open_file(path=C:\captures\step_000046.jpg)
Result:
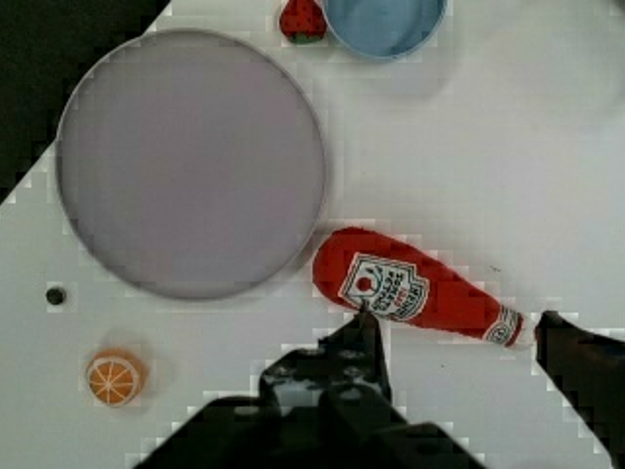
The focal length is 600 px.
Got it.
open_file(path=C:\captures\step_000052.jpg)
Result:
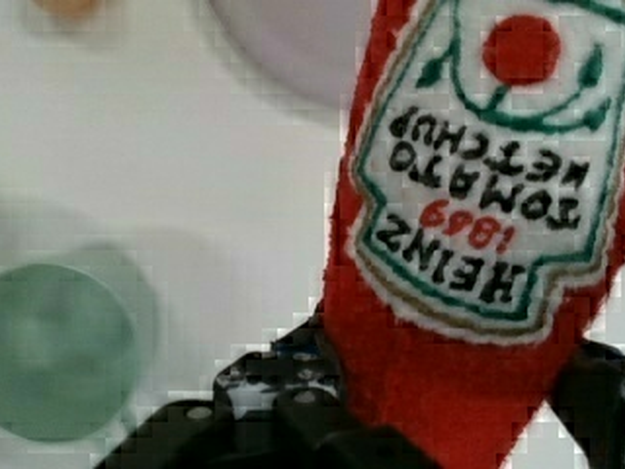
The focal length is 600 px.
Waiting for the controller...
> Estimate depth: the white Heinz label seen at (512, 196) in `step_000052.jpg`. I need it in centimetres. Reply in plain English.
Roughly 12.1 centimeters.
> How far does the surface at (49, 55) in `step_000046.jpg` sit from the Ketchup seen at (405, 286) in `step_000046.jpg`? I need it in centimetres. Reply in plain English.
It comes to 108.5 centimeters.
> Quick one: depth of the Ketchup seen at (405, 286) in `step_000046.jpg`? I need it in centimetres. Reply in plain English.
Close to 52.8 centimeters.
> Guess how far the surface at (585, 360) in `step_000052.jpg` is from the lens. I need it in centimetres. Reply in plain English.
Close to 13.5 centimeters.
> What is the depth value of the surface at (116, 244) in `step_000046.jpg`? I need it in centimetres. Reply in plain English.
About 55.4 centimeters.
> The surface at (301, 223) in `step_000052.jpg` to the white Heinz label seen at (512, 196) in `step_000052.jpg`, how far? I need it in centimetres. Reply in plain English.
Around 31.7 centimeters.
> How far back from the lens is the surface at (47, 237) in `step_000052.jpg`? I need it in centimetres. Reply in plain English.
44.7 centimeters.
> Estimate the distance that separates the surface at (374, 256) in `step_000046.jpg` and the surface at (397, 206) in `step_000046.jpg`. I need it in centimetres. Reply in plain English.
About 6.6 centimeters apart.
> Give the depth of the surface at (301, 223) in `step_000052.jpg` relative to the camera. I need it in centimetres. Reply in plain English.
43.5 centimeters.
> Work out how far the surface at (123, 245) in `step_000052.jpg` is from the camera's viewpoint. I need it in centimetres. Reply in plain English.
Roughly 44.3 centimeters from the viewpoint.
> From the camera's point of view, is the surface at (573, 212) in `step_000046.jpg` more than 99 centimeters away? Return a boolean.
False
